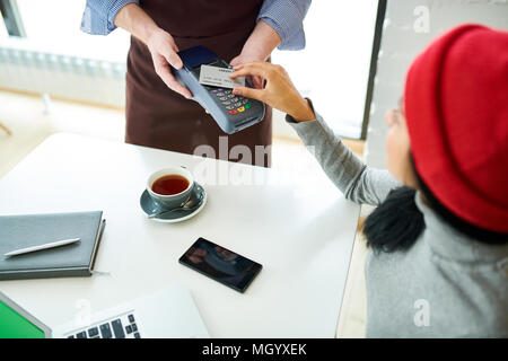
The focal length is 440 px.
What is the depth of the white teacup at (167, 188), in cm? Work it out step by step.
Edge pixels: (146, 185), (194, 185)
Real size parallel to the image plane ≈ 9.2 cm
Size in the image = 194 - 146 = 48 px
Depth = focal length · real size / size in the image = 440 · 9.2 / 48 = 84.3 cm
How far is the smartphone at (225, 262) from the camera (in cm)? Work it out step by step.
Edge pixels: (188, 248), (253, 280)
Real size parallel to the image plane ≈ 12.4 cm
Size in the image = √((253 - 188)² + (280 - 248)²) = 72 px
Depth = focal length · real size / size in the image = 440 · 12.4 / 72 = 75.8 cm
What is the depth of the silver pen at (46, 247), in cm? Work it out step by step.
Edge pixels: (3, 255), (80, 239)
Real size parallel to the image plane ≈ 13.5 cm
Size in the image = √((80 - 3)² + (255 - 239)²) = 79 px
Depth = focal length · real size / size in the image = 440 · 13.5 / 79 = 75.2 cm
